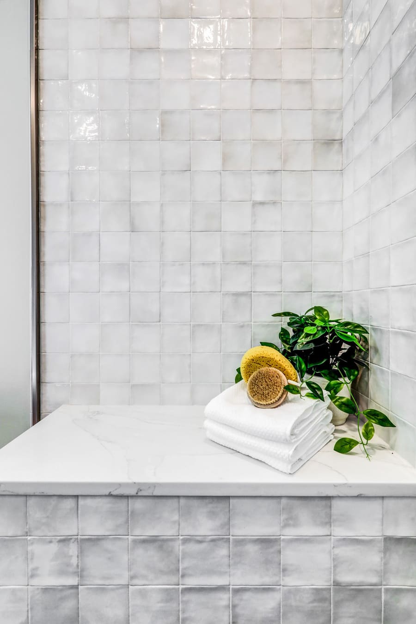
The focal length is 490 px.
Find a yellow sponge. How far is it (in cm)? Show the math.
Position in the image: (266, 360)
Endpoints: (241, 359), (294, 367)
Apparent size = sqrt((294 - 241)^2 + (367 - 359)^2) = 54 px
Physical size: about 14.6 cm
Depth = focal length * physical size / apparent size = 490 * 14.6 / 54 = 132.5 cm
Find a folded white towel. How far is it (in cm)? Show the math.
Position in the image: (269, 446)
Endpoints: (206, 435), (316, 451)
Apparent size = sqrt((316 - 206)^2 + (451 - 435)^2) = 111 px
Physical size: about 27.0 cm
Depth = focal length * physical size / apparent size = 490 * 27.0 / 111 = 119.2 cm
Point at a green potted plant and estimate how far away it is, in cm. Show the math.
Position in the image: (329, 367)
Endpoints: (302, 314), (369, 458)
Apparent size = sqrt((369 - 302)^2 + (458 - 314)^2) = 159 px
Physical size: about 44.5 cm
Depth = focal length * physical size / apparent size = 490 * 44.5 / 159 = 137.1 cm
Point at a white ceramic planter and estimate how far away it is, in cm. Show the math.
Position in the image: (333, 408)
Endpoints: (322, 377), (343, 424)
Apparent size = sqrt((343 - 322)^2 + (424 - 377)^2) = 51 px
Physical size: about 14.8 cm
Depth = focal length * physical size / apparent size = 490 * 14.8 / 51 = 142.2 cm
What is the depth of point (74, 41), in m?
1.60
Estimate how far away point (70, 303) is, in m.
1.63
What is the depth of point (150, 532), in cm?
108.8
